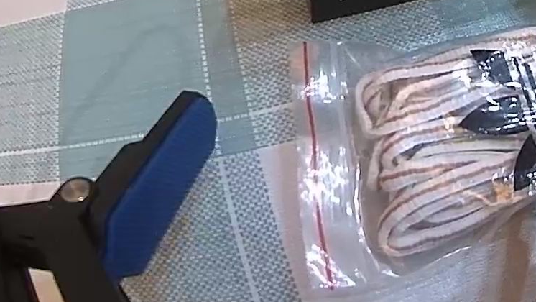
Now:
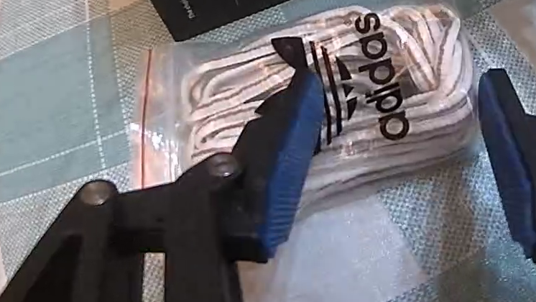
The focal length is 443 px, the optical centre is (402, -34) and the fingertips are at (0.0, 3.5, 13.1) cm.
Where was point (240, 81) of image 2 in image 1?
[436, 93]
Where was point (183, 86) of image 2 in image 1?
[358, 91]
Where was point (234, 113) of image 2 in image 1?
[432, 129]
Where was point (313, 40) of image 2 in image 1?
[515, 56]
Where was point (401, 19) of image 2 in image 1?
out of view
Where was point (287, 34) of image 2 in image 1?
[487, 46]
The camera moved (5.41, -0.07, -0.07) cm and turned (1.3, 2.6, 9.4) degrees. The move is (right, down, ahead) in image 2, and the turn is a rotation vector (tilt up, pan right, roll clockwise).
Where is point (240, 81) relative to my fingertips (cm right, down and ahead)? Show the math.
In image 1: (436, 93)
Lens distortion: large, but it mostly cancels out here
Without the rotation = (436, 93) rotated by (-1.3, -2.6, -9.4) degrees = (437, 98)
Parallax in x = 437 - 240 = 197 px
Pixels from centre = 437 - 402 = 35 px
Depth = (focal length · move right - pixels from centre · move ahead) / parallax = (443 · 5.41 - 35 · (-0.07)) / 197 = (2396.63 - (-2.45)) / 197 = 2399.08 / 197 = 12.2 cm
Right of the camera ≈ -4.8 cm
Down from the camera ≈ 3.4 cm
Offset = (right, down, depth) - fingertips = (-4.8, 3.4, 12.2) - (0.0, 3.5, 13.1) = (-4.8, -0.1, -0.9) cm
Between the fingers? maybe
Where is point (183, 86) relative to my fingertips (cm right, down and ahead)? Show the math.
In image 1: (358, 91)
Lens distortion: too large to triangulate
Depth ≈ 13.4 cm
Right of the camera ≈ -7.5 cm
Down from the camera ≈ 4.1 cm
Offset = (right, down, depth) - fingertips = (-7.5, 4.1, 13.4) - (0.0, 3.5, 13.1) = (-7.5, 0.6, 0.3) cm
Between the fingers? no
